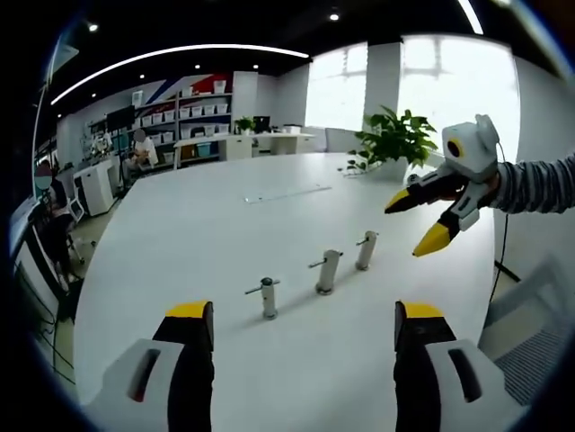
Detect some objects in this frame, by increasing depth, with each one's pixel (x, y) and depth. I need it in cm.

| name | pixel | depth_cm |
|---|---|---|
| white desk | [301, 264] | 30.6 |
| green potted plant | [391, 143] | 73.9 |
| white desk | [231, 147] | 255.0 |
| green potted plant | [245, 124] | 290.2 |
| white storage bin | [169, 115] | 335.3 |
| white storage bin | [168, 136] | 355.1 |
| white storage bin | [219, 85] | 365.3 |
| white storage bin | [185, 132] | 378.0 |
| white storage bin | [209, 130] | 406.6 |

